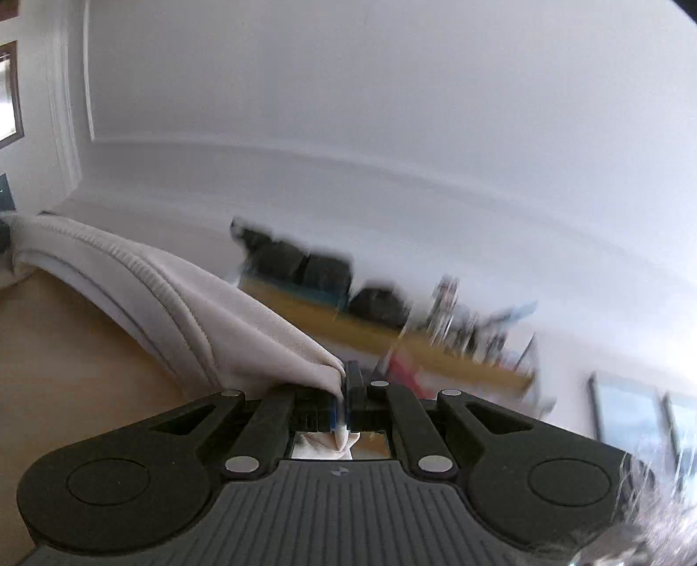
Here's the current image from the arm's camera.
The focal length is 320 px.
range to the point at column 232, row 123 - 1500 millimetres
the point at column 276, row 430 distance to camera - 69 millimetres
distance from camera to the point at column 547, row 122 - 1137 millimetres
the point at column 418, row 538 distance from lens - 38 millimetres
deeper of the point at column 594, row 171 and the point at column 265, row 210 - the point at column 265, row 210
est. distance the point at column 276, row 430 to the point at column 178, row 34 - 2017 millimetres
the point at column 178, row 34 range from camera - 1222 millimetres
